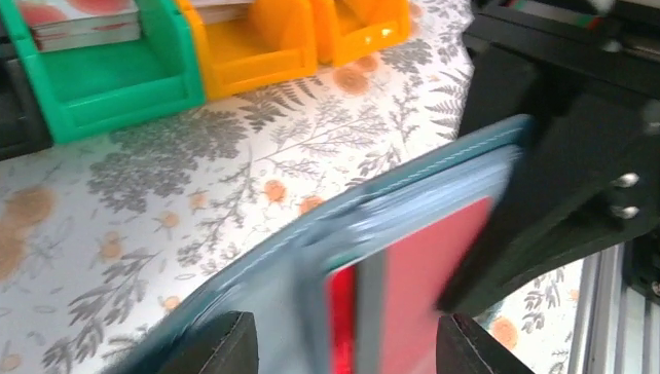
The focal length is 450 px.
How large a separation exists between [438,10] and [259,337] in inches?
24.34

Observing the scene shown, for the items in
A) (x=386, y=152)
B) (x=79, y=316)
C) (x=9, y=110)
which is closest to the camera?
(x=79, y=316)

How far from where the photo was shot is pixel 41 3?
1.232 feet

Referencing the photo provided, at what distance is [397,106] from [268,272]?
0.428 m

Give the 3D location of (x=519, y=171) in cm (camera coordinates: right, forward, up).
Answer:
(5.3, 12.3, 0.4)

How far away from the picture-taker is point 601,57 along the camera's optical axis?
0.384 feet

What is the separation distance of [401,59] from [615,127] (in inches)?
18.07

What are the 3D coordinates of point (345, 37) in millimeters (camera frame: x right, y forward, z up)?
(17, 464, 157)

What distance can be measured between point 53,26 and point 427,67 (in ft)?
1.306

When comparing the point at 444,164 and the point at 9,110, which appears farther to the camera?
the point at 9,110

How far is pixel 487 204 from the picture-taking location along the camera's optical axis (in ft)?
0.407

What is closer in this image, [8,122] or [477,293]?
[477,293]

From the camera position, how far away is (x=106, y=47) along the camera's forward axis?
16.52 inches

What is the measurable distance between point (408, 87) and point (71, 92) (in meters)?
0.348

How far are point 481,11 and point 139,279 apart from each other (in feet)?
0.964

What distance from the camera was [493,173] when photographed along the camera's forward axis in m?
0.119

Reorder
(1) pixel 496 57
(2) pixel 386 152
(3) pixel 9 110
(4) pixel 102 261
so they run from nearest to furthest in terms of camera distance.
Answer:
(1) pixel 496 57 < (4) pixel 102 261 < (3) pixel 9 110 < (2) pixel 386 152

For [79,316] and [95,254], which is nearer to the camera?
[79,316]

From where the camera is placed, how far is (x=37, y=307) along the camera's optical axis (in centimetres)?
30.2

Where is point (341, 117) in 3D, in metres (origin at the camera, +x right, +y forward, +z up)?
(0.013, 0.468, 0.073)

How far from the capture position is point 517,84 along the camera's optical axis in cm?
13.0

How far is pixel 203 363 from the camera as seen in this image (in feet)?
0.229

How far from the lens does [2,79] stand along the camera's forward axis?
0.373m
